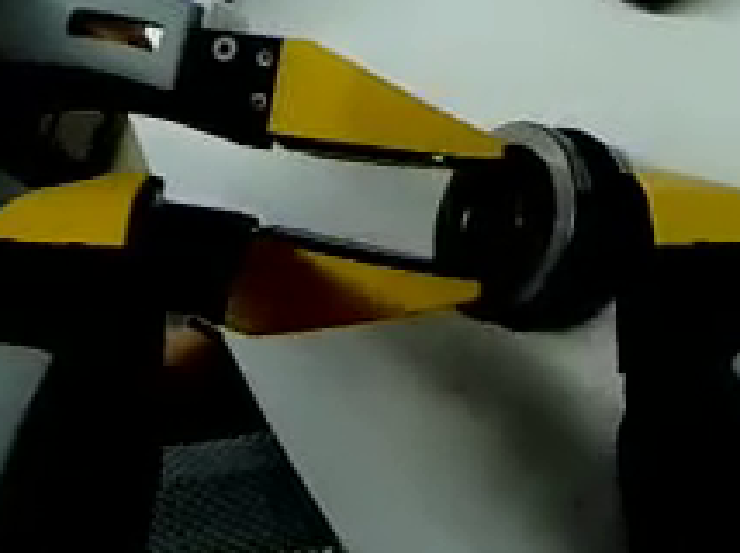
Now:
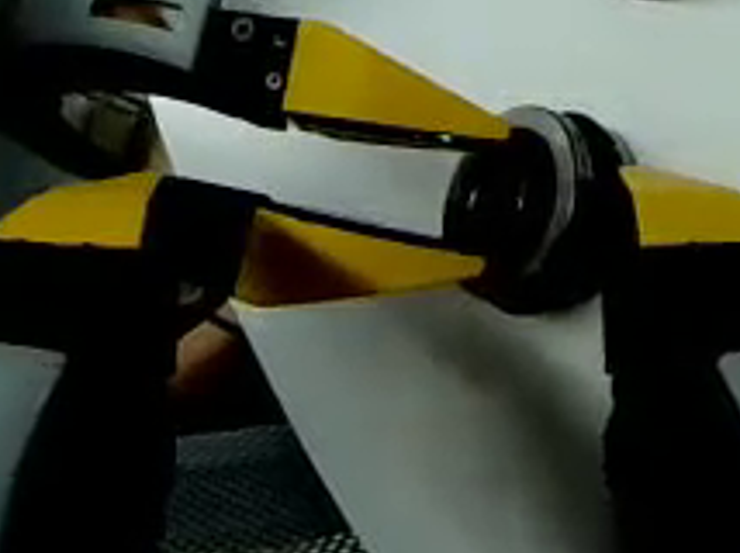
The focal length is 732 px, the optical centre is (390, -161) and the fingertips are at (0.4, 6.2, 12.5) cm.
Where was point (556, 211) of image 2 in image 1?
[556, 231]
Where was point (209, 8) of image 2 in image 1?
[189, 27]
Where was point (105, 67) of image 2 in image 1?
[83, 87]
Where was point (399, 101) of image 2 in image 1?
[388, 122]
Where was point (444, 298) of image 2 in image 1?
[437, 323]
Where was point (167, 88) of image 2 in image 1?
[147, 107]
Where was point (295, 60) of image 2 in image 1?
[280, 80]
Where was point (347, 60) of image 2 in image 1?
[333, 80]
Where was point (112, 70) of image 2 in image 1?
[90, 91]
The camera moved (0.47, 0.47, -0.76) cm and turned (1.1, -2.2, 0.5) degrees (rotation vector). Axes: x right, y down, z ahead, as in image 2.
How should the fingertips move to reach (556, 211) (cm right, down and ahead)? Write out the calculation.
In image 1: (556, 231)
Lens distortion: too large to triangulate
Depth: about 11.6 cm
Right of the camera: about 3.0 cm
Down from the camera: about 6.6 cm
From the fingertips = (right, down, depth) - fingertips = (3.0, 6.6, 11.6) - (0.4, 6.2, 12.5) = (2.6, 0.4, -0.9) cm
If I closed now, would that point be between the fingertips? maybe
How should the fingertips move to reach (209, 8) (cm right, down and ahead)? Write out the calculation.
In image 1: (189, 27)
Lens distortion: small
Without the rotation = (189, 27) rotated by (-1.1, 2.2, -0.5) degrees = (220, 42)
Shift in y = 42 - 8 = 34 px
Pixels from centre = 42 - (-161) = 203 px
Depth = (focal length * move down - pixels from centre * move ahead) / shift = (732 * 0.47 - 203 * (-0.76)) / 34 = (344.04 - (-154.28)) / 34 = 498.32 / 34 = 14.7 cm
Right of the camera: about -3.8 cm
Down from the camera: about 3.5 cm
From the fingertips = (right, down, depth) - fingertips = (-3.8, 3.5, 14.7) - (0.4, 6.2, 12.5) = (-4.2, -2.7, 2.2) cm
If I closed now, would that point be between the fingertips? no
